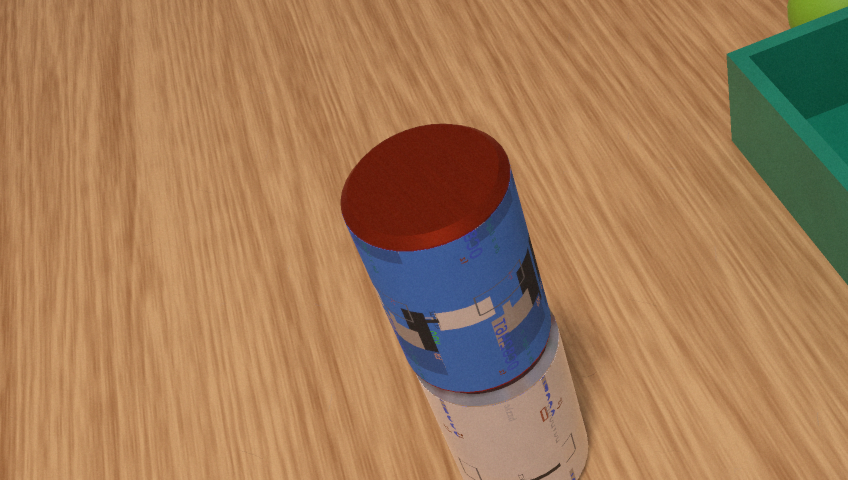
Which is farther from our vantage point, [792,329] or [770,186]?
[770,186]

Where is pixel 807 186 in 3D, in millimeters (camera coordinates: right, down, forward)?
(225, -31, 619)

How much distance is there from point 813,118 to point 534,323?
33.1 centimetres

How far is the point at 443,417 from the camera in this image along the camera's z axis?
522 millimetres

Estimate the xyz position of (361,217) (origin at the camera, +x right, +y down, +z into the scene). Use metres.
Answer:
(-0.026, -0.009, 0.436)

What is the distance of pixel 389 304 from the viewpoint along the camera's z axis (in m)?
0.464

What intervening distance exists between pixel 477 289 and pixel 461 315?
16 mm

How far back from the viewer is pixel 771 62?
0.667 m

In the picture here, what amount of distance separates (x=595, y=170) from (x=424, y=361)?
0.293 meters

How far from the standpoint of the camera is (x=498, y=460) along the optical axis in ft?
1.747

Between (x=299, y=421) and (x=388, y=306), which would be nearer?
(x=388, y=306)

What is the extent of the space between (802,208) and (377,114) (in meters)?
0.340

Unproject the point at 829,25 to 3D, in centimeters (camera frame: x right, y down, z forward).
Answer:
(25.3, -13.4, 66.0)

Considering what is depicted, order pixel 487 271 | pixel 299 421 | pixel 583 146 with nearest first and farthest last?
pixel 487 271 → pixel 299 421 → pixel 583 146

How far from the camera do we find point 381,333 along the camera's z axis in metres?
0.683

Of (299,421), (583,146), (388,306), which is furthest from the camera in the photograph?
(583,146)

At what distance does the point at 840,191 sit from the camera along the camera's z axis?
1.890ft

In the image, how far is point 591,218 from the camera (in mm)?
703

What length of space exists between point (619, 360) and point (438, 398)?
158 mm

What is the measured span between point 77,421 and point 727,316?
422 millimetres

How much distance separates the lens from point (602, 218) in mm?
701

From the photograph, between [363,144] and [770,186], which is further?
[363,144]

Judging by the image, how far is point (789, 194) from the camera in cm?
65.2
